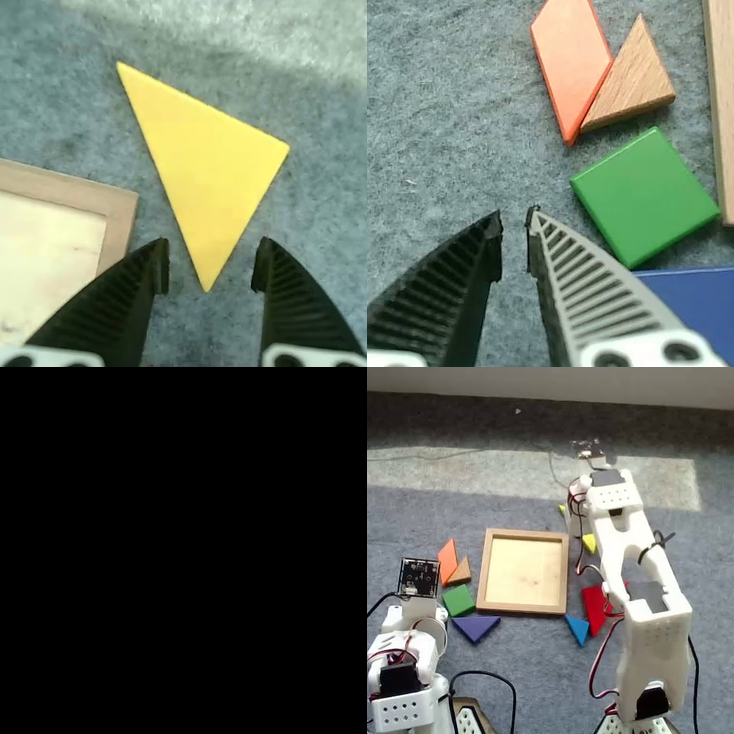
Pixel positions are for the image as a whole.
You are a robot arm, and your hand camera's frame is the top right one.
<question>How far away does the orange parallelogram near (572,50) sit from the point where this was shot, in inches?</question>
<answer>6.2 inches</answer>
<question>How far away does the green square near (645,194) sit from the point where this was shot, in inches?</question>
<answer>5.5 inches</answer>
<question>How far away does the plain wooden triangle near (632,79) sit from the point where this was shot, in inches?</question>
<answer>5.9 inches</answer>
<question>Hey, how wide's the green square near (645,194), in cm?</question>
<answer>3.5 centimetres</answer>
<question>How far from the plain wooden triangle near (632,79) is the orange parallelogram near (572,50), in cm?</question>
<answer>2.4 centimetres</answer>
